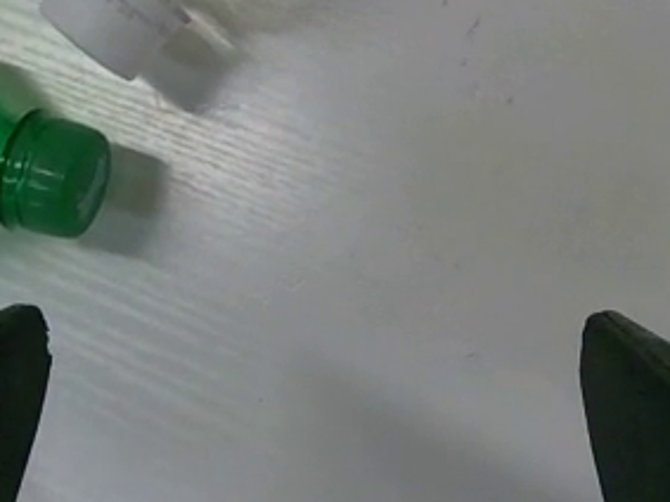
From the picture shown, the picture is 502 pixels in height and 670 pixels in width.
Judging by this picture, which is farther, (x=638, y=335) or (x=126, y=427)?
(x=126, y=427)

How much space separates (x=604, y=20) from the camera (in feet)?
0.81

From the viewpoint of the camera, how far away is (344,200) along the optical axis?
0.839 feet

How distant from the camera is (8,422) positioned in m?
0.14

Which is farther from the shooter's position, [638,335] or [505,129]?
[505,129]

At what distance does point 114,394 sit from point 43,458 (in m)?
0.03

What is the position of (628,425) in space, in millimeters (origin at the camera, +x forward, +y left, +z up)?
(125, -39, -23)

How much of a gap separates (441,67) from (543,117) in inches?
1.21

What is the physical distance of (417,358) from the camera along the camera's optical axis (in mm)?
252

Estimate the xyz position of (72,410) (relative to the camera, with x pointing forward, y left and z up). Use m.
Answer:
(0.264, 0.074, -0.045)

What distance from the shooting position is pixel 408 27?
254 mm

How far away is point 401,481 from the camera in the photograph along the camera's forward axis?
252 mm

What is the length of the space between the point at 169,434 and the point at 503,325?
9.7 centimetres

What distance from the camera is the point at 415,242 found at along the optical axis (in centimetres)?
25.3

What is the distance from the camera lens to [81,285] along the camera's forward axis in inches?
10.42

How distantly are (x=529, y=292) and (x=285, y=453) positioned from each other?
0.08 metres

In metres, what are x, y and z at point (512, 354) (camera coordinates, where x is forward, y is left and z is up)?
(0.249, -0.047, -0.027)

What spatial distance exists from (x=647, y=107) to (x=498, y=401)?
8.8 centimetres

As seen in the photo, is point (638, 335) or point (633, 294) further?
point (633, 294)

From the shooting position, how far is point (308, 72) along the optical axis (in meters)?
0.26

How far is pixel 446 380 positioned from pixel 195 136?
9.7cm
